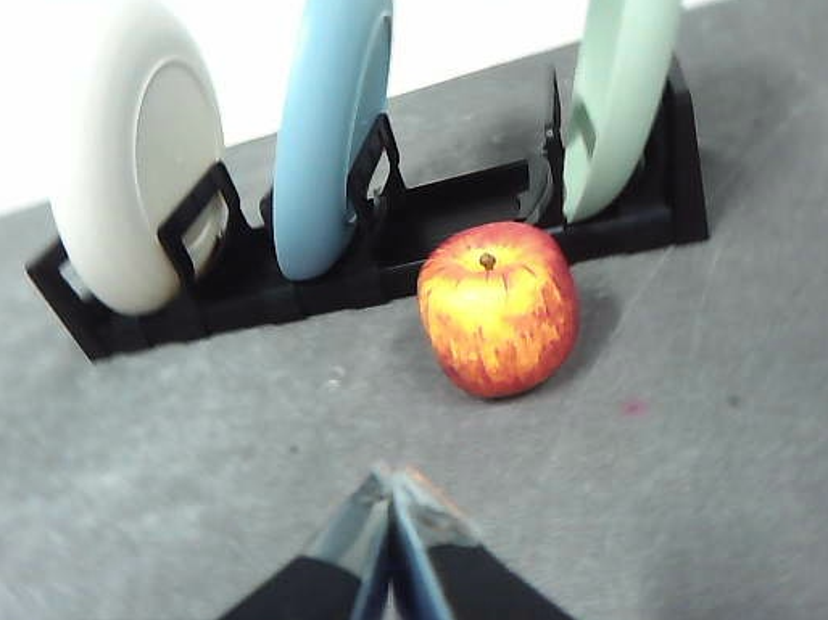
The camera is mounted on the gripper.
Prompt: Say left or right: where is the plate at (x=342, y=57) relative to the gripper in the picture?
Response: Left

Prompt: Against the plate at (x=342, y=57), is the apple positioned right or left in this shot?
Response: Right

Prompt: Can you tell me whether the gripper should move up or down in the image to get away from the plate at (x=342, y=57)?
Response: Down

